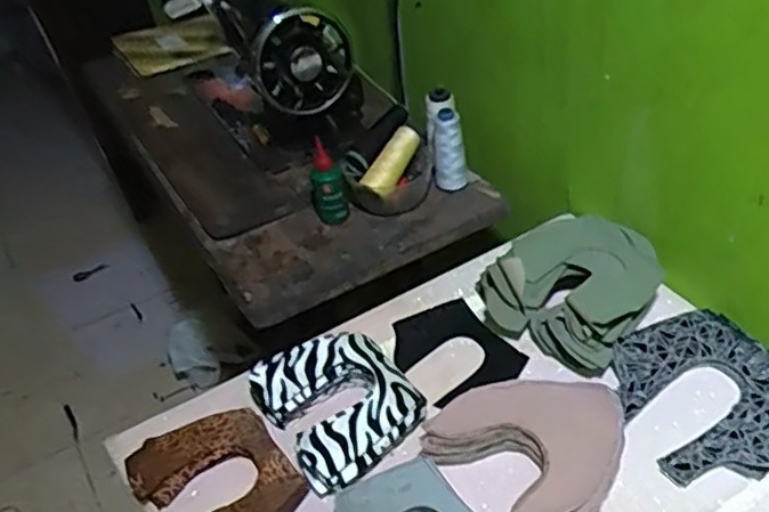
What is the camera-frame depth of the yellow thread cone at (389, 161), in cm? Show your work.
Edges: (416, 130), (371, 192)
Actual size across the line of sight ≈ 10.4 cm
Size in pixels = √((416 − 371)² + (192 − 130)²) = 77 px
Focal length ≈ 690 px
Depth = focal length × actual size / size in pixels = 690 × 10.4 / 77 = 93.2 cm
